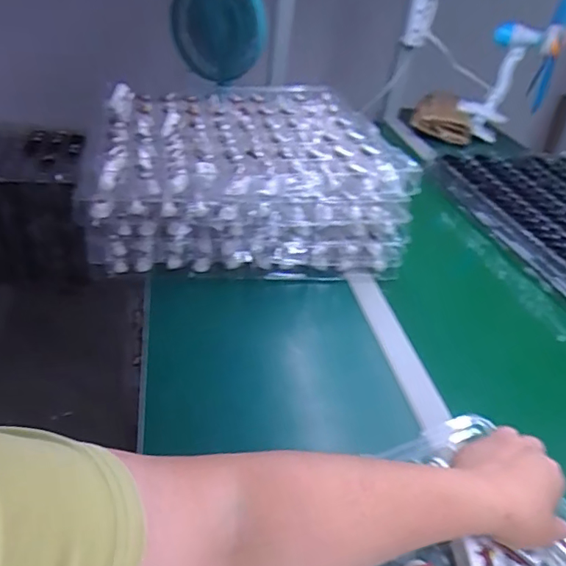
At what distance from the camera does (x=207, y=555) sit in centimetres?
24.8

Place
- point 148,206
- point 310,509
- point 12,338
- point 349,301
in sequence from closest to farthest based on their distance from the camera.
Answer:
point 310,509 → point 148,206 → point 349,301 → point 12,338

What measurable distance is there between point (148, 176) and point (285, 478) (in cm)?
50.4

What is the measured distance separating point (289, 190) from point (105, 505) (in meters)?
0.557

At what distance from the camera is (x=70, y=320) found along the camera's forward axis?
1.613m

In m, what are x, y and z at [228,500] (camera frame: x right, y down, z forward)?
(-0.030, 0.120, 0.268)

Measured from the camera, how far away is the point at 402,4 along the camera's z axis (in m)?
1.670

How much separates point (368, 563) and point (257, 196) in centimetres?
49.2

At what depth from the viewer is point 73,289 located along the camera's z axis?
168.9 centimetres

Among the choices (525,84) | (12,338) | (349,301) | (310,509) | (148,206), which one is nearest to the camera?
(310,509)

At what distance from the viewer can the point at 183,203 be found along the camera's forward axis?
26.87 inches

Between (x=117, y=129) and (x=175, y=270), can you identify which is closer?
(x=175, y=270)

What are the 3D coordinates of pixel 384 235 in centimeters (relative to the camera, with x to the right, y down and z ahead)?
(14.7, -6.6, 76.7)

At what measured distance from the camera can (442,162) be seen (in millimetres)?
1118

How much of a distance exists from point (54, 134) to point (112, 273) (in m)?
1.241

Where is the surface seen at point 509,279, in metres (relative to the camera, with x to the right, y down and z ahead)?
(0.375, -0.002, 0.882)

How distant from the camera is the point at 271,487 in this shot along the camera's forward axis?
281 millimetres

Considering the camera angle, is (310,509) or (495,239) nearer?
(310,509)

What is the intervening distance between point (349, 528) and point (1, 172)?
1571mm

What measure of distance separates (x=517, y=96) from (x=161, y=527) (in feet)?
4.455

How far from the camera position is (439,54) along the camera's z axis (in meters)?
1.287

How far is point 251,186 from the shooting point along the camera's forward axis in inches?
27.98

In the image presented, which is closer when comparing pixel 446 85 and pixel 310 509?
pixel 310 509
